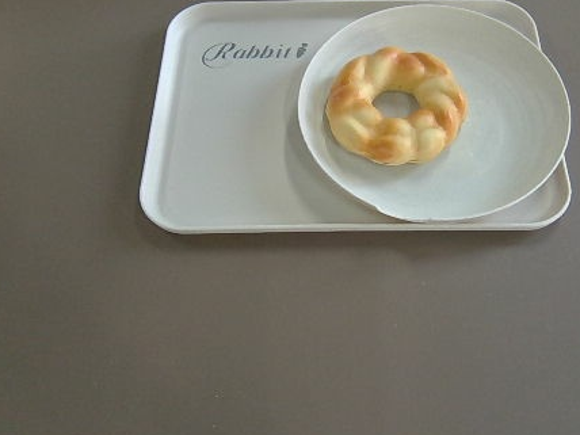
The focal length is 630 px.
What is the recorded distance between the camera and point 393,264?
1.398 ft

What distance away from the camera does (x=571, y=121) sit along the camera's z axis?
1.547 ft

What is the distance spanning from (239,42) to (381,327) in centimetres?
27.0

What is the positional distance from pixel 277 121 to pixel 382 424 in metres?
0.24

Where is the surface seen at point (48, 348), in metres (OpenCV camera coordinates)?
(-0.155, 0.085, 0.418)

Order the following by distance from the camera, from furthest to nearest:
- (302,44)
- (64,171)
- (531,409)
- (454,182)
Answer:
(302,44) > (64,171) > (454,182) > (531,409)

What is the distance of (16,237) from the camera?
0.46 meters

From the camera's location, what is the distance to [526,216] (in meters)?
0.43

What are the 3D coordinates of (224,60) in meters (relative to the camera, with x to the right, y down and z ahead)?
(-0.054, -0.129, 0.523)

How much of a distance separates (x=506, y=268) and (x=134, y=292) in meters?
0.25

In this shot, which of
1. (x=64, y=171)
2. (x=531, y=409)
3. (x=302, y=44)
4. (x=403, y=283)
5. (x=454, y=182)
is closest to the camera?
(x=531, y=409)

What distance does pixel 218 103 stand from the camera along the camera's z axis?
1.647 feet

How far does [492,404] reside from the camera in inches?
14.85

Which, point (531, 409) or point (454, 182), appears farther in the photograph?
point (454, 182)

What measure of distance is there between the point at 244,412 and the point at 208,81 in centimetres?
26.3

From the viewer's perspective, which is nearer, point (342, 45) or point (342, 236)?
point (342, 236)

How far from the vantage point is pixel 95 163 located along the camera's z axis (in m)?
0.48

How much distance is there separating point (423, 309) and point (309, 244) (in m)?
0.09

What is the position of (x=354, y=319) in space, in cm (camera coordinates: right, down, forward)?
(4.2, 6.7, 41.0)

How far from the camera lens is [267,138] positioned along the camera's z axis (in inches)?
18.98

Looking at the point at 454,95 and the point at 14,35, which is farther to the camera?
the point at 14,35

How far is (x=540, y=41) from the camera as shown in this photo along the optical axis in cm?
51.1

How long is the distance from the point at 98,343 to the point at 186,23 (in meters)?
0.28
